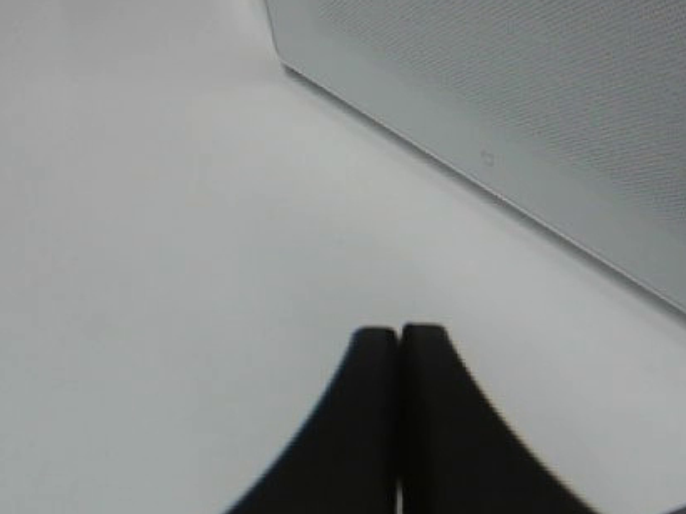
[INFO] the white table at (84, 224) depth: 49 centimeters
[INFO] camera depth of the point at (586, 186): 38 centimeters
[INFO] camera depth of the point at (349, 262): 45 centimeters
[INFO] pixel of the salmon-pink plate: salmon-pink plate not found
